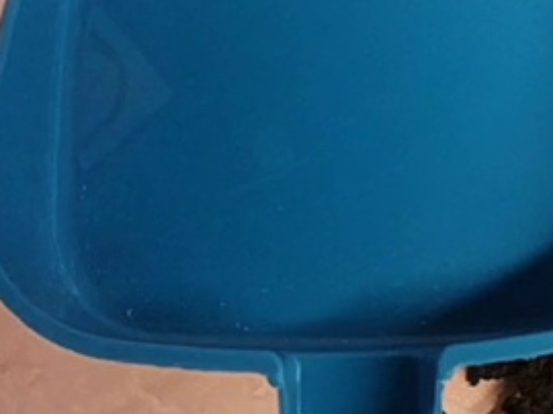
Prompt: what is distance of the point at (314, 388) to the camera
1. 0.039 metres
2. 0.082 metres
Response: 2

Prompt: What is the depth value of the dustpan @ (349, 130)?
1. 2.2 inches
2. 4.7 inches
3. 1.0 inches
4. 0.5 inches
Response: 2

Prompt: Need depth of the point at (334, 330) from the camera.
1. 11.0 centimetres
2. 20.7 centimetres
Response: 1

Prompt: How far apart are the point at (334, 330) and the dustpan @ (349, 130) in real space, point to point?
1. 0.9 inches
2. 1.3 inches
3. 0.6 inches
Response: 2

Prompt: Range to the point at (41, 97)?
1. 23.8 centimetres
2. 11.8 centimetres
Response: 2

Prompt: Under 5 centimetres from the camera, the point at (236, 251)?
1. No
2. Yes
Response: 1

